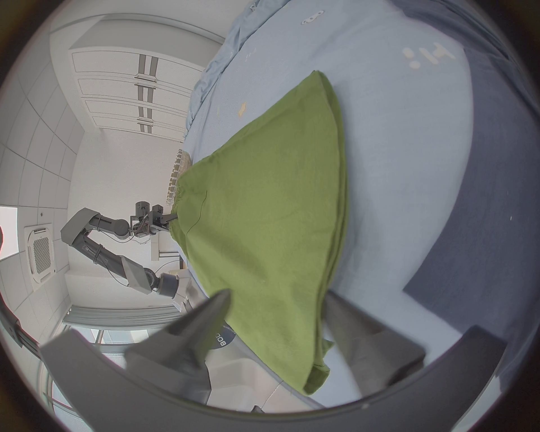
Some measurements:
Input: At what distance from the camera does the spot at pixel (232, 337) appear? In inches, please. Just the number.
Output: 8
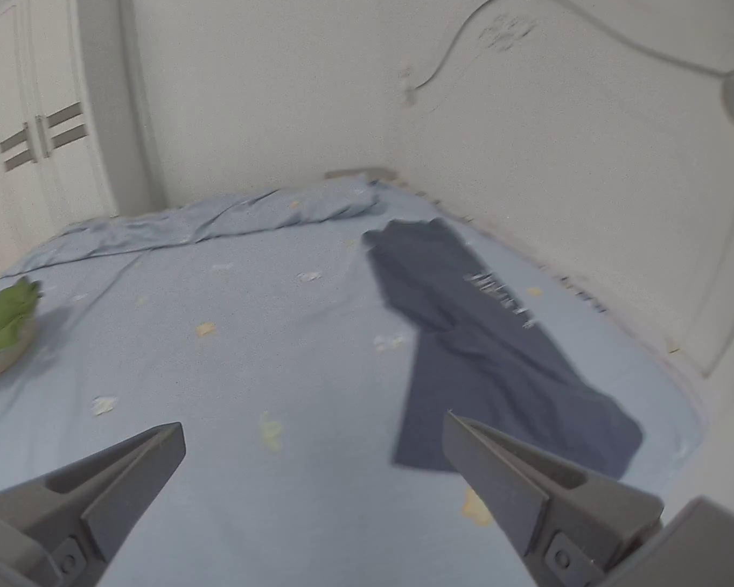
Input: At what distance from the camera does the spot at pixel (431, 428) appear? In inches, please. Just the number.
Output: 11
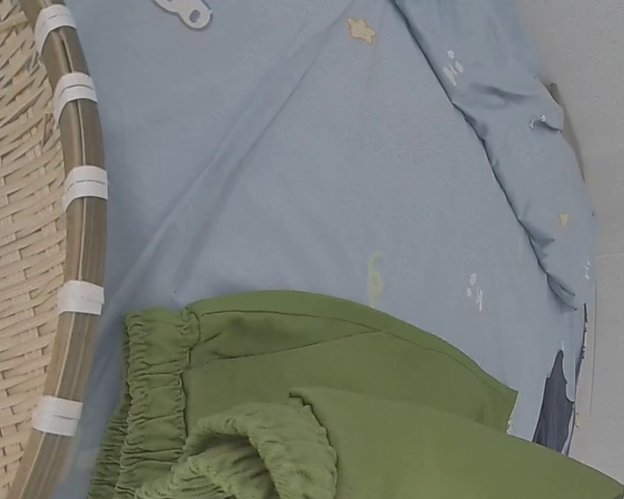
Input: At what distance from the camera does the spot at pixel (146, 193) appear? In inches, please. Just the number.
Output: 7
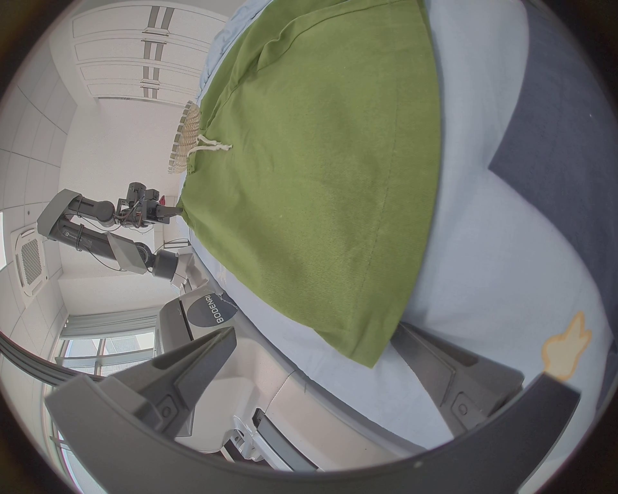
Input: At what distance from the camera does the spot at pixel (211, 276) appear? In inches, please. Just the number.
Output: 11
